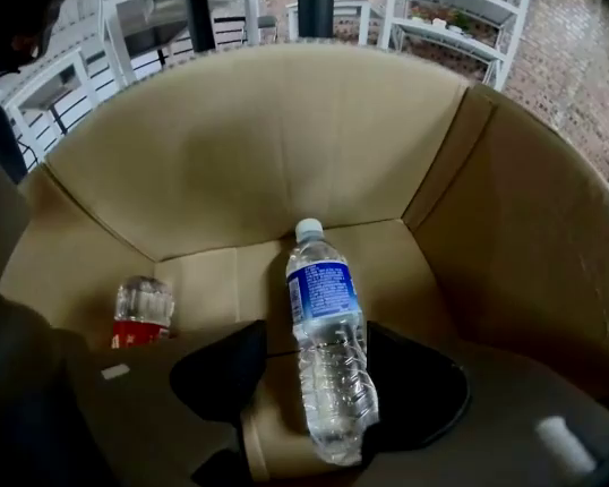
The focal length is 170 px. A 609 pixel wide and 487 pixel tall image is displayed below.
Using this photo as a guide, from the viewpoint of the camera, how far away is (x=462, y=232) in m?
0.130

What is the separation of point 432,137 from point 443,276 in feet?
0.505

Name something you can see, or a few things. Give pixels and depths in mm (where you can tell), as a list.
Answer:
- blue-labelled bottle (324, 327)
- box (232, 145): 108 mm

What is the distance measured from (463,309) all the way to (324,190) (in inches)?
7.83

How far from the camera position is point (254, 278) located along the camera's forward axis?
190 millimetres

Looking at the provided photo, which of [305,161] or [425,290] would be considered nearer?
[305,161]

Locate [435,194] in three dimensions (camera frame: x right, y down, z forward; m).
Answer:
(0.146, -0.055, 0.157)

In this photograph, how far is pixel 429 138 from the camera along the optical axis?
0.396ft

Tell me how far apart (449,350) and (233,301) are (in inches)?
9.58

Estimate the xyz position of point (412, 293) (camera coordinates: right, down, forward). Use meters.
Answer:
(0.122, 0.059, 0.170)

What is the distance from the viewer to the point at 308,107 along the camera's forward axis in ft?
0.308

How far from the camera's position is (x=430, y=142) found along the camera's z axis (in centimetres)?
12.4

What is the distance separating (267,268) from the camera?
196 millimetres

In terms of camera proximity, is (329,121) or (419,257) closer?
(329,121)

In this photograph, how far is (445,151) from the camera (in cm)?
12.6

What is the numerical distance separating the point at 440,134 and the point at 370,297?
18.1cm

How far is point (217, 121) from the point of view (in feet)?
0.298

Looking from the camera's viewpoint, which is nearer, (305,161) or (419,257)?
(305,161)
